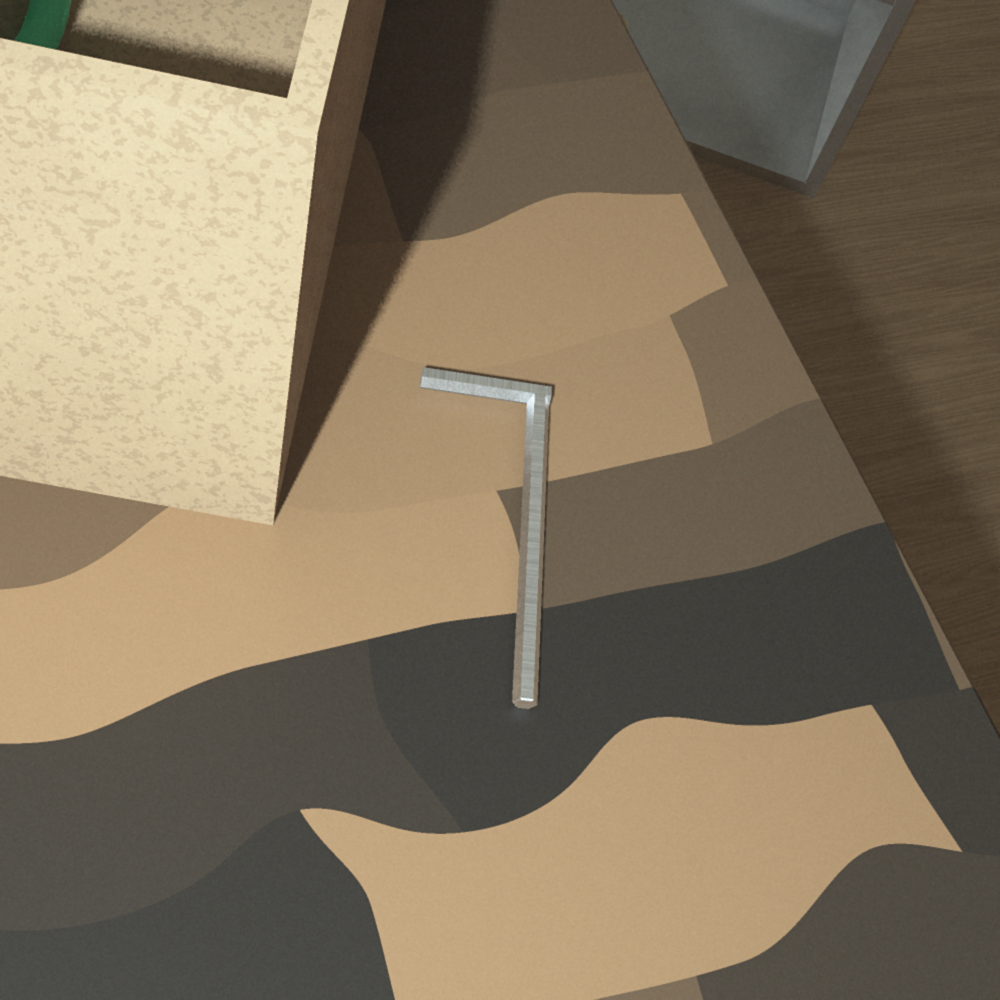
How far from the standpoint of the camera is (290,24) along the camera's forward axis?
417 mm

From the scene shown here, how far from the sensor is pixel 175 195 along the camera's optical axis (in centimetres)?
25.2

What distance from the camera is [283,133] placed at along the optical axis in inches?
9.37

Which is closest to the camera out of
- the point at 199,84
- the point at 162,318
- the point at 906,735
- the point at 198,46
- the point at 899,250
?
the point at 199,84

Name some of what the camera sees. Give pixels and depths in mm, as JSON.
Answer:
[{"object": "hex key", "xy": [529, 513], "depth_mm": 345}]

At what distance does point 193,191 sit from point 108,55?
0.555 feet

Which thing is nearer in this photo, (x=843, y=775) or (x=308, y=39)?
(x=308, y=39)

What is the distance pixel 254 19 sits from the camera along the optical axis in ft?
1.362

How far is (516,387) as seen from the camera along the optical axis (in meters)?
0.363

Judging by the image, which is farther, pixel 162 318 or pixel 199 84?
pixel 162 318

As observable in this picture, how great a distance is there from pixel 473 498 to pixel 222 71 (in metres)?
0.141

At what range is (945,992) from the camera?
1.012 ft

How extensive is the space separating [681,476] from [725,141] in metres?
1.339

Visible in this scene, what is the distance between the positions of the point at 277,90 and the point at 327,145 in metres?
0.141

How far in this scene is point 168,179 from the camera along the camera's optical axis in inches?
9.80

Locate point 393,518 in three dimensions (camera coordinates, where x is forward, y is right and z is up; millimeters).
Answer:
(343, -24, -4)

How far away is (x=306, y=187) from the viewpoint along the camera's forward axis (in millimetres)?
247

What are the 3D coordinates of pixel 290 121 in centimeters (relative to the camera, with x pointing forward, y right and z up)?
(23.7, -3.3, 5.9)
